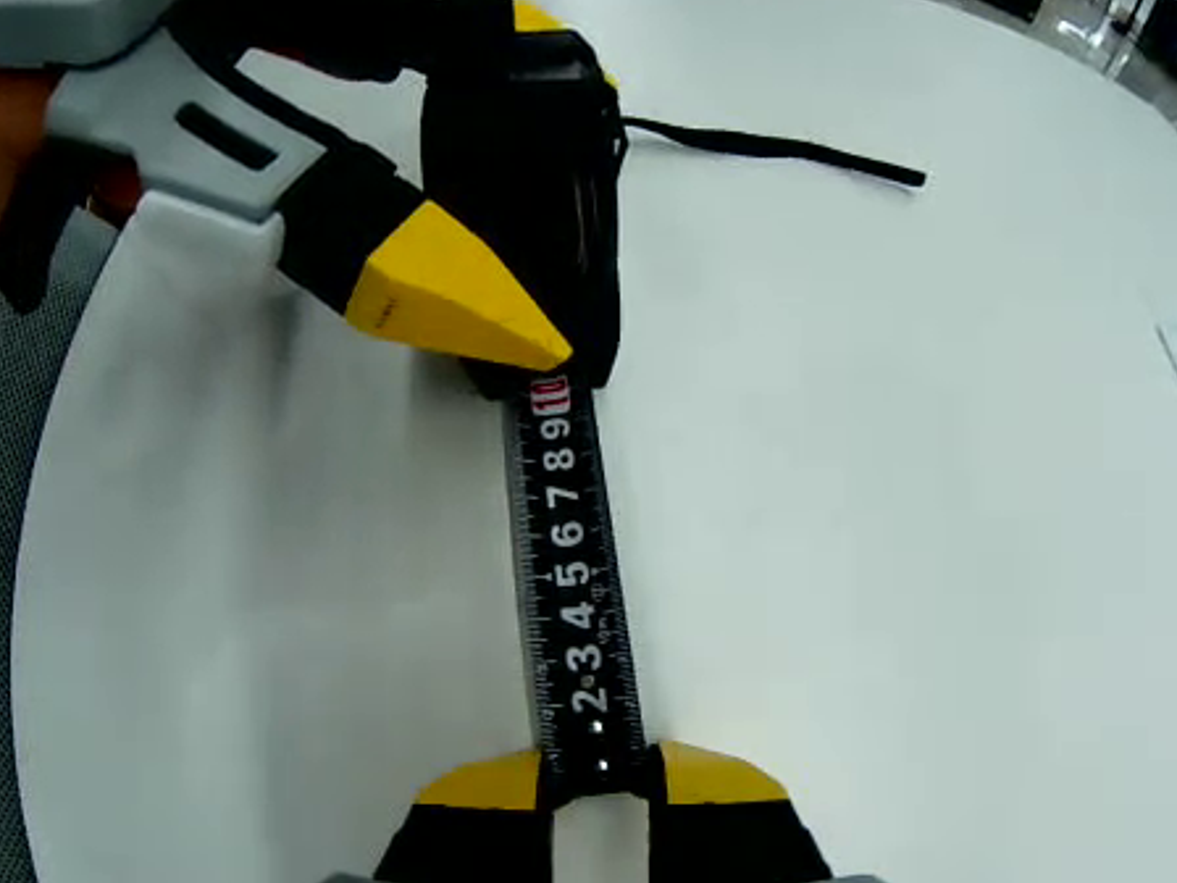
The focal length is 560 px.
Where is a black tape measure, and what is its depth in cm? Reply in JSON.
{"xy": [579, 653], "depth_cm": 12.2}
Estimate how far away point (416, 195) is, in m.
0.10
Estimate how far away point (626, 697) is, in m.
0.12
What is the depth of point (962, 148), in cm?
21.5
